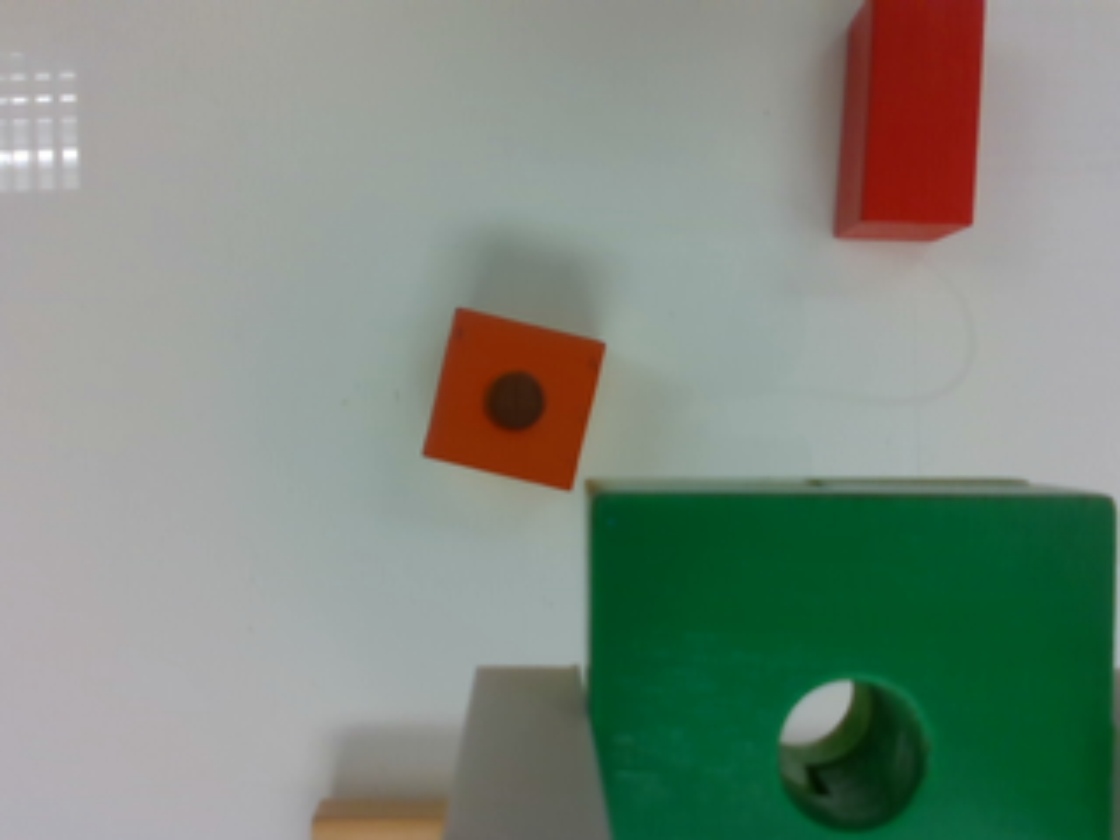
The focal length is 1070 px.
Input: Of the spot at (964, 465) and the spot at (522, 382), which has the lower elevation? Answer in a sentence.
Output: The one that's lower is the spot at (964, 465).
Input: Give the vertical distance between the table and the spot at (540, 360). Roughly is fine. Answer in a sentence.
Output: The spot at (540, 360) is 3 cm above the table.
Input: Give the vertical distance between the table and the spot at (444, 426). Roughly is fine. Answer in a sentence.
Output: The spot at (444, 426) is 3 cm above the table.
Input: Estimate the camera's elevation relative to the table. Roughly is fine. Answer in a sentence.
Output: The lens's height over the table is 29 cm.
